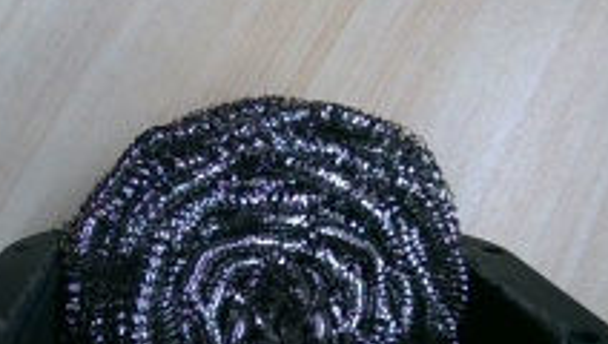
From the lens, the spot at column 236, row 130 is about 0.072m away.
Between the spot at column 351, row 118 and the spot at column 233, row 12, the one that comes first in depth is the spot at column 351, row 118.
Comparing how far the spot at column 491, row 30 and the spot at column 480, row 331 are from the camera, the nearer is the spot at column 480, row 331.
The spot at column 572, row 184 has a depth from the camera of 0.142m.
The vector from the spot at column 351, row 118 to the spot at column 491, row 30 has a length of 0.082m.
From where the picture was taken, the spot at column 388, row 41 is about 0.139m away.
